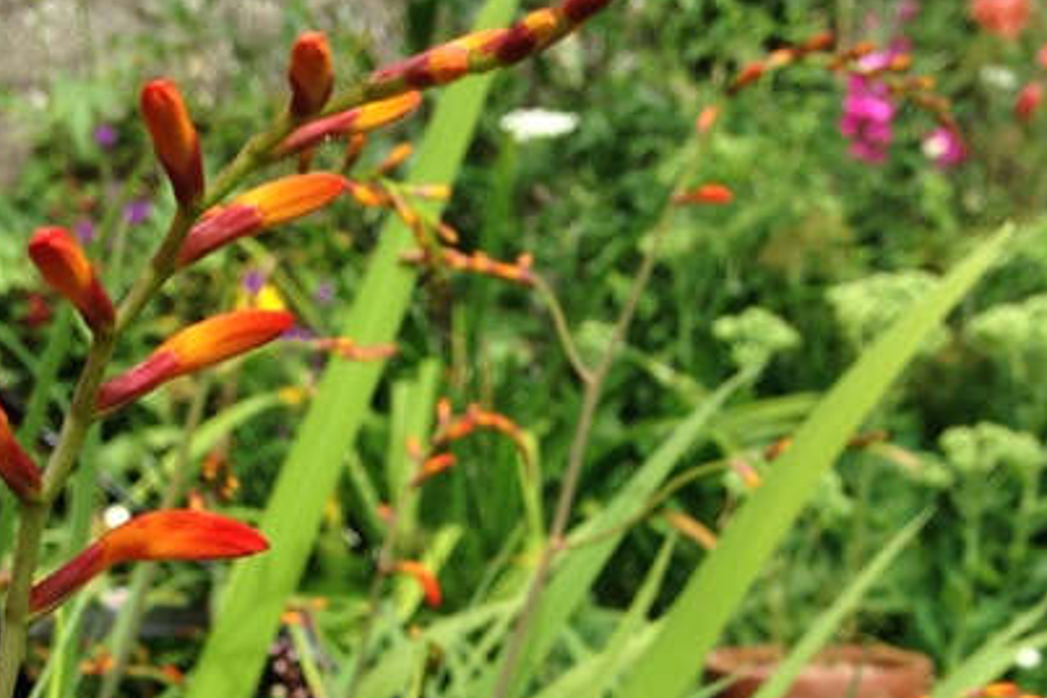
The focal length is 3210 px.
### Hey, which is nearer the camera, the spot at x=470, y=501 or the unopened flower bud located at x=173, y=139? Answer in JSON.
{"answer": "unopened flower bud located at x=173, y=139"}

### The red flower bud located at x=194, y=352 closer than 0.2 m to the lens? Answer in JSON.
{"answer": false}

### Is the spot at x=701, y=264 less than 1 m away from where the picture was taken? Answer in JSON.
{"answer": false}

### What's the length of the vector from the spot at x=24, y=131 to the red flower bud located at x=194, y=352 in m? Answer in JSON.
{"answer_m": 2.76}

